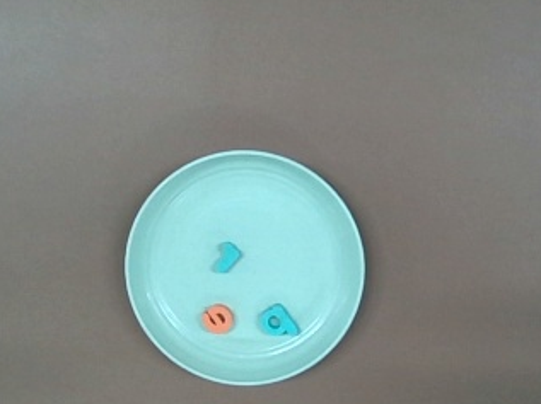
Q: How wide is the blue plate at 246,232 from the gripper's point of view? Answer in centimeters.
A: 19.9 centimeters
